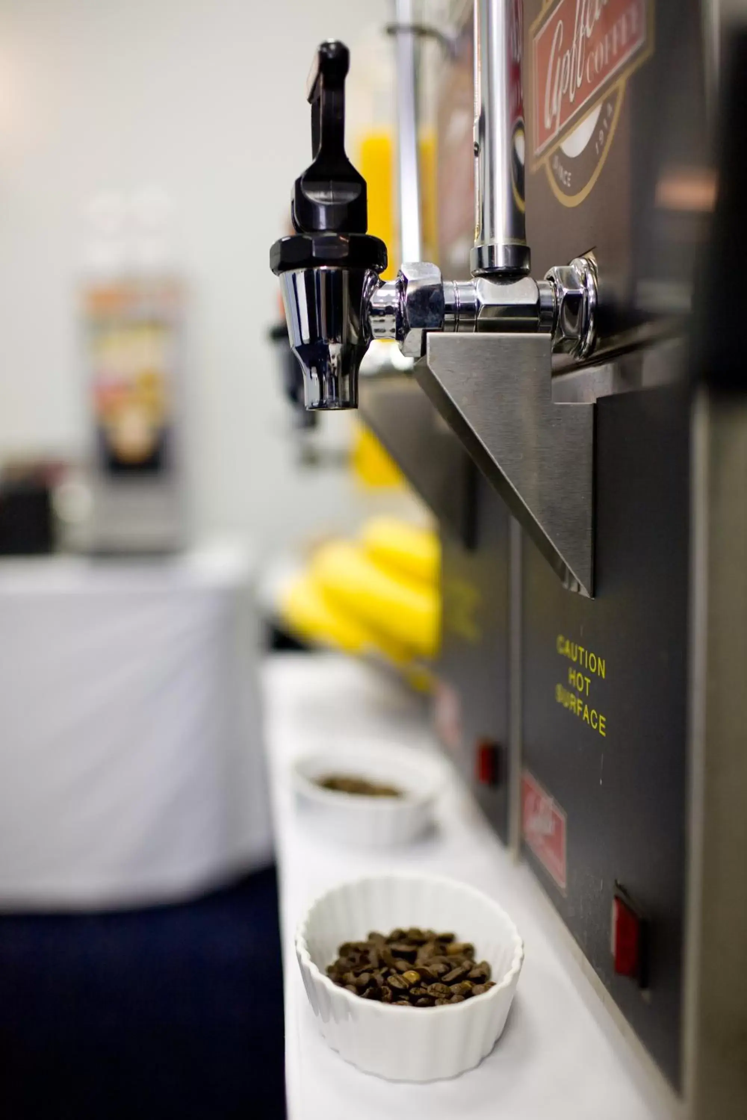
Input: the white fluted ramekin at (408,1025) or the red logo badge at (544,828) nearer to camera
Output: the white fluted ramekin
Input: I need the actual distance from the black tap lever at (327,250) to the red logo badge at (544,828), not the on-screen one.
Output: 10.3 in
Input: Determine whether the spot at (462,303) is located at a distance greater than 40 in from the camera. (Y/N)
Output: N
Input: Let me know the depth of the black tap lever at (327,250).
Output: 17.9 in
